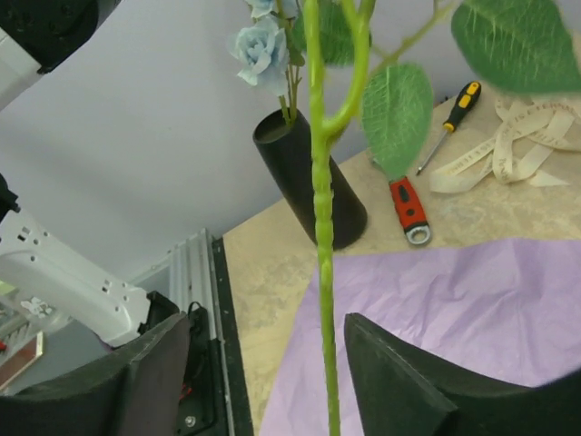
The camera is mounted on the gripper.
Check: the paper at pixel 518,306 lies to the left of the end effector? No.
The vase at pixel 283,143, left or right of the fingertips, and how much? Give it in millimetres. Right: 20 millimetres.
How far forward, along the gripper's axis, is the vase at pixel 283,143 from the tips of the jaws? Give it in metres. Approx. 0.338 metres.
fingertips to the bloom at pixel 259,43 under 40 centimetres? Yes.
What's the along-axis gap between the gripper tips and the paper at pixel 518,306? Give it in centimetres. Approx. 16.2 centimetres.
